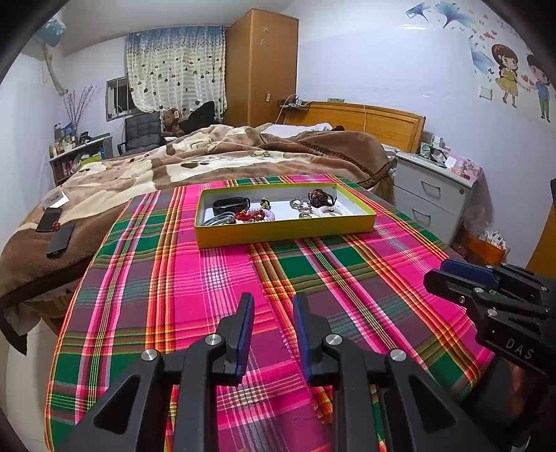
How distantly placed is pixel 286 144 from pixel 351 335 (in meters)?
1.180

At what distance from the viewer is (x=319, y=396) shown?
12.9 cm

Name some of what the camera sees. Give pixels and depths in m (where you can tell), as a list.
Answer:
- brown blanket [209, 160]
- shallow yellow box [285, 228]: 0.293 m
- red beaded bracelet [248, 216]
- black band [231, 205]
- white bead bracelet [328, 210]

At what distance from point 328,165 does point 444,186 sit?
21.98 inches

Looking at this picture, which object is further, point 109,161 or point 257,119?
point 257,119

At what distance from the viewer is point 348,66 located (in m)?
1.263

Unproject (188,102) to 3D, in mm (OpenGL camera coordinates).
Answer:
(-1089, 1750, -2076)

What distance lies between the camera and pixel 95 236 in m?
0.400

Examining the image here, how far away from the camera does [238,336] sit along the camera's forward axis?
0.265 ft

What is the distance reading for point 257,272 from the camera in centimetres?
24.8

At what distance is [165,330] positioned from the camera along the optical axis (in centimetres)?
17.0

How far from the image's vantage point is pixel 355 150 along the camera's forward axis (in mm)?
939

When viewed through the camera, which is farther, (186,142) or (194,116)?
(194,116)

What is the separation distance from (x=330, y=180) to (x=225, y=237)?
0.400 m

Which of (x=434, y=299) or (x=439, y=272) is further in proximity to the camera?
(x=434, y=299)

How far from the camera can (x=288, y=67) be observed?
1712 mm

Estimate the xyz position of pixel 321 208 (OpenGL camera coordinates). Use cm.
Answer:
(8.3, 6.2, -37.8)

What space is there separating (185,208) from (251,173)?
18.03 inches
